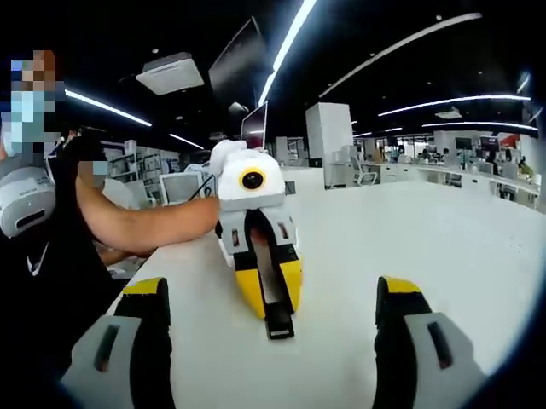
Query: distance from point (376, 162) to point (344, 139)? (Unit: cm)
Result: ~169 cm
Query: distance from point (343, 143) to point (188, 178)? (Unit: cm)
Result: ~433 cm
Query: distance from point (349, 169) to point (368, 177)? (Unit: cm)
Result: ~77 cm
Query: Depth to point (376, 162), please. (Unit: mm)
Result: ~3158 mm
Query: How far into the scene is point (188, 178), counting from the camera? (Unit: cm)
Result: ~155 cm
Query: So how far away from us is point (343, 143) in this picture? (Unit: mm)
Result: ~4555 mm
